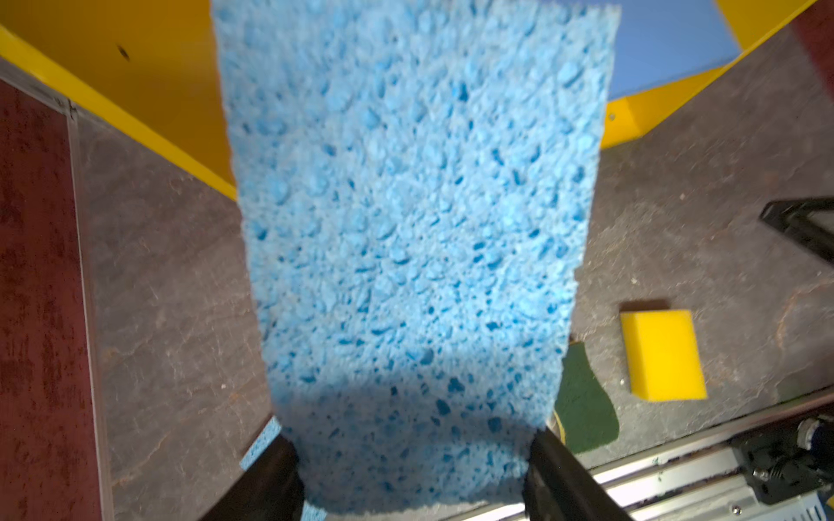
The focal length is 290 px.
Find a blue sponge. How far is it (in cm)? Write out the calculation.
Position in the image: (415, 226)
Edges: (246, 260), (582, 260)
Apparent size = 582 - 246 = 336 px
Physical size: about 7.1 cm
Depth = focal length * physical size / apparent size = 290 * 7.1 / 336 = 6.1 cm
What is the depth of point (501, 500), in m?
0.082
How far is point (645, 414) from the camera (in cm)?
37.1
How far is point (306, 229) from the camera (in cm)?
6.1
